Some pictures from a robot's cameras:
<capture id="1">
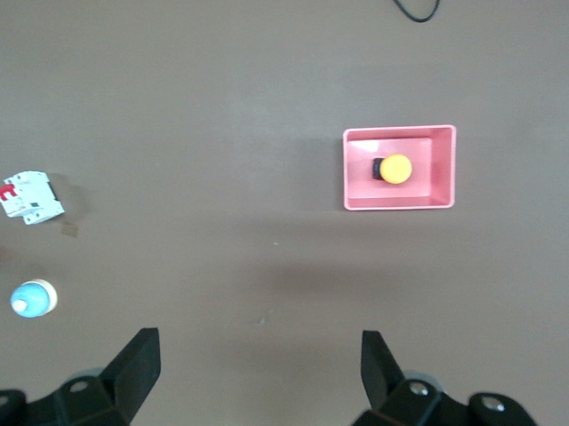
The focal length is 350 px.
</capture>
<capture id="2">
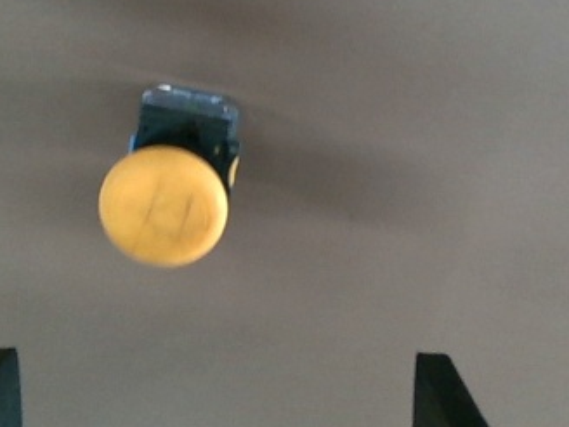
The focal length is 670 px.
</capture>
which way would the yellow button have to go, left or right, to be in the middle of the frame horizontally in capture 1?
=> Left.
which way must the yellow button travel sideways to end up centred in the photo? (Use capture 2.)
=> Right.
